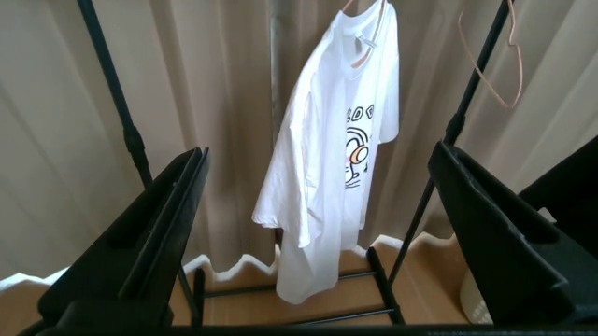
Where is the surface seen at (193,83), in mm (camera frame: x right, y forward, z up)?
(-247, 732, 203)

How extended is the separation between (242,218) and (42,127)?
0.660m

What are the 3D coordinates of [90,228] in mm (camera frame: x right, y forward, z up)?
(-709, 1038, -207)

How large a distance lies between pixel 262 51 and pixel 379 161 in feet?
1.814

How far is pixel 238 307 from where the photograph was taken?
1188mm

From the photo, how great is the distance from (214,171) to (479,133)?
2.997 ft

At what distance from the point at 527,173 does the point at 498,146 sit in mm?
319

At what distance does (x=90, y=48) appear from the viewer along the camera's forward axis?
0.649 m

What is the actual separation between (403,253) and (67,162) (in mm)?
1074

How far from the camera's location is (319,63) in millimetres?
429

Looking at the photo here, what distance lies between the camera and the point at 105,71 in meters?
0.507

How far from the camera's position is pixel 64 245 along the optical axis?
3.536ft

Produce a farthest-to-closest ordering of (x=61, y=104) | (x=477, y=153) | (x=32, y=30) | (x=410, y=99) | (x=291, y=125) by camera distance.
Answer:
(x=477, y=153), (x=410, y=99), (x=61, y=104), (x=32, y=30), (x=291, y=125)

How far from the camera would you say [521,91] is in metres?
0.920

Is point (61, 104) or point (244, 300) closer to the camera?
point (61, 104)

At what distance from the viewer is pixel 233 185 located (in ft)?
3.342

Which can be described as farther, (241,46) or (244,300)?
(244,300)

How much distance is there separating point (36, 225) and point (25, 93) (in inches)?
20.51

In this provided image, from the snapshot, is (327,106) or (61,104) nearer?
(327,106)

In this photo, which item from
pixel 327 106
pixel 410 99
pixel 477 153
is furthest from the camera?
pixel 477 153

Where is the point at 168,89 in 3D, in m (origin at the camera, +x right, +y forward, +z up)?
(-0.310, 0.736, 0.191)

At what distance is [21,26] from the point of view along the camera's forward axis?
23.88 inches

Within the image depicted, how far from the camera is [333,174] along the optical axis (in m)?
0.643
